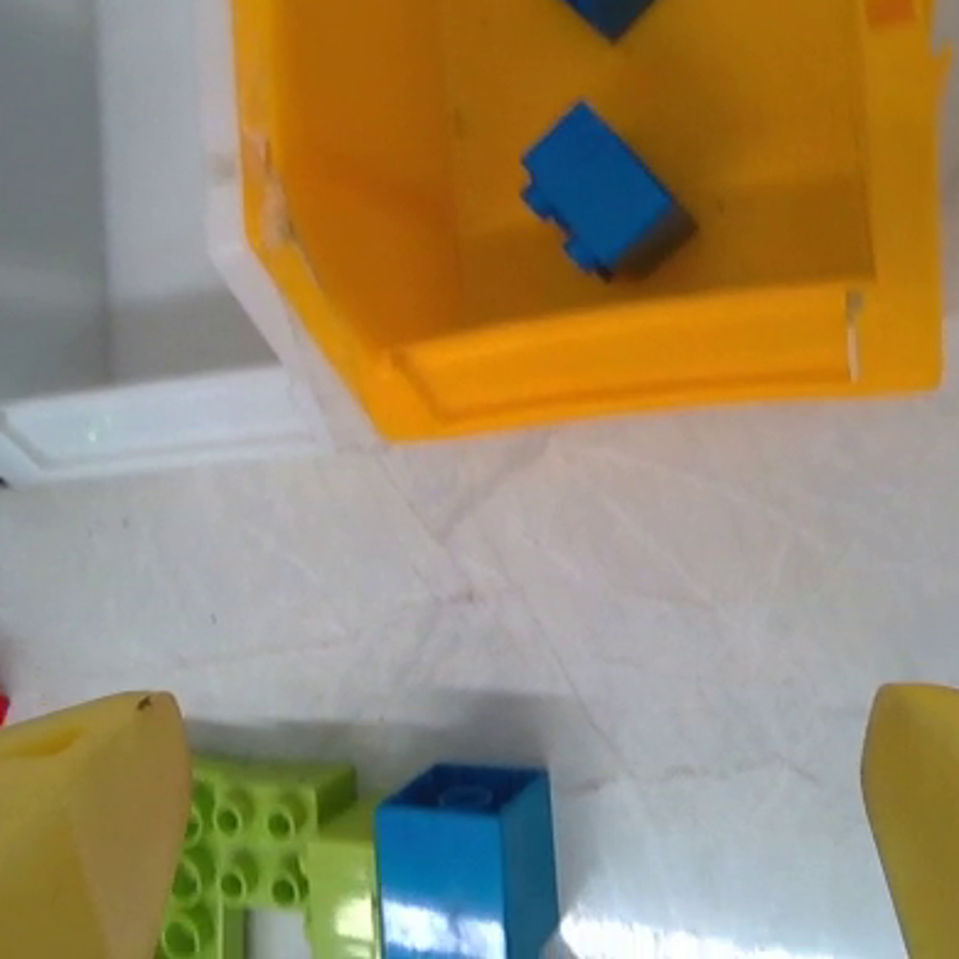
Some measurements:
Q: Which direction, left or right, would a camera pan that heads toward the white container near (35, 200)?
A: Left
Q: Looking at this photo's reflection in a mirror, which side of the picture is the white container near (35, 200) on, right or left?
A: Right
